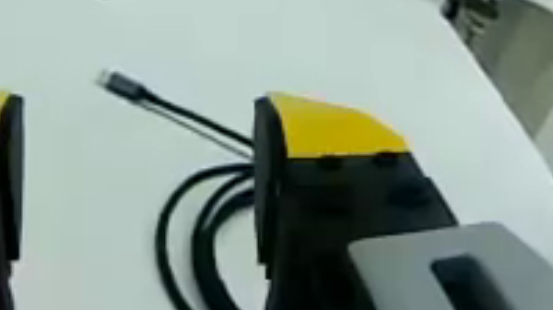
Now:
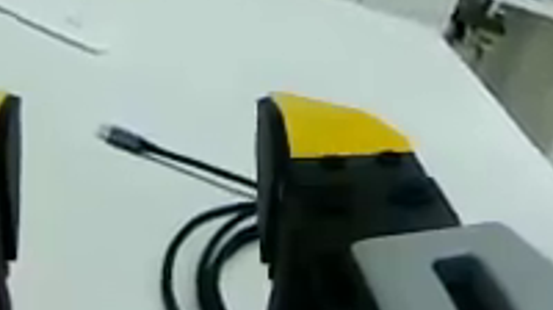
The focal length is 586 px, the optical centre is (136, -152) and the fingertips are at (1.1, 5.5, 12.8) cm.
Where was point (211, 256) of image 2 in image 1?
[206, 220]
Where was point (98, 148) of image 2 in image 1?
[96, 95]
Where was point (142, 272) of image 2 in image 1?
[137, 233]
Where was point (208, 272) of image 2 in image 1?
[203, 237]
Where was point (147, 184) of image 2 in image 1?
[144, 136]
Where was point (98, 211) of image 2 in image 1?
[95, 167]
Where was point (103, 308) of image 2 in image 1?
[100, 280]
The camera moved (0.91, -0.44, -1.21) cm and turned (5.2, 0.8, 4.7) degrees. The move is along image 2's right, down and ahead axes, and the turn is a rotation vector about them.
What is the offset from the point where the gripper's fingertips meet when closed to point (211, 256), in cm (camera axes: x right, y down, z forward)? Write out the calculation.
In image 1: (206, 220)
Lens distortion: too large to triangulate
Depth ≈ 22.7 cm
Right of the camera ≈ 3.5 cm
Down from the camera ≈ 19.4 cm
From the fingertips = (right, down, depth) - fingertips = (3.5, 19.4, 22.7) - (1.1, 5.5, 12.8) = (2.4, 13.9, 9.9) cm
Between the fingers? no
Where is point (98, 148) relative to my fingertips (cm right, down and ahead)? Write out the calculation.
In image 1: (96, 95)
Lens distortion: too large to triangulate
Depth ≈ 31.0 cm
Right of the camera ≈ -2.2 cm
Down from the camera ≈ 17.5 cm
From the fingertips = (right, down, depth) - fingertips = (-2.2, 17.5, 31.0) - (1.1, 5.5, 12.8) = (-3.3, 12.0, 18.2) cm
Between the fingers? no
